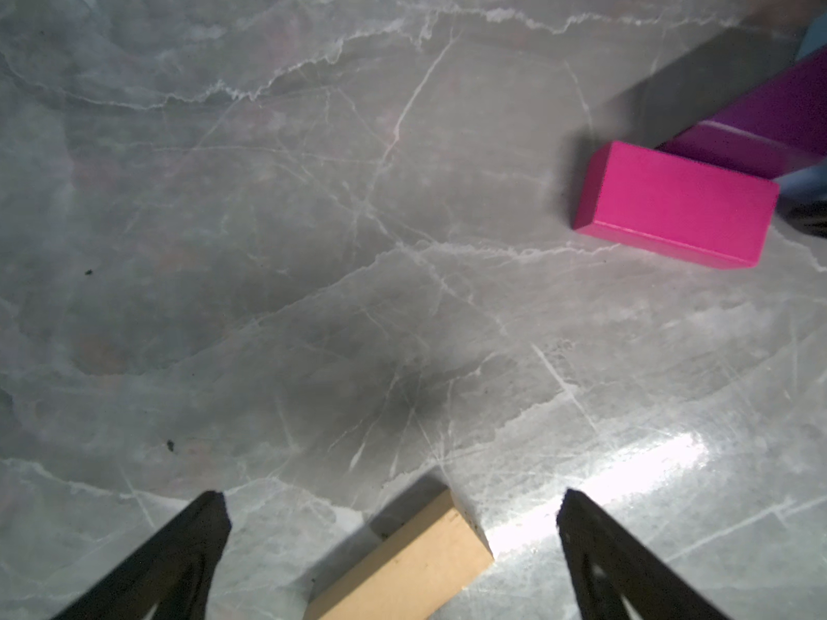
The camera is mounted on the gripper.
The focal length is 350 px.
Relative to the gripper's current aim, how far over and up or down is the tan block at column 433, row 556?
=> 1.1 cm to the right, 4.7 cm down
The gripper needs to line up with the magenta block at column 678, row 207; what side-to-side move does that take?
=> 9.8 cm to the right
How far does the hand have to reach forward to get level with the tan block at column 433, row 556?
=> 1.5 cm
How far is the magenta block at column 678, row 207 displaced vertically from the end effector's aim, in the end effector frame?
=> 6.3 cm up
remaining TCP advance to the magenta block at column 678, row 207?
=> 6.3 cm
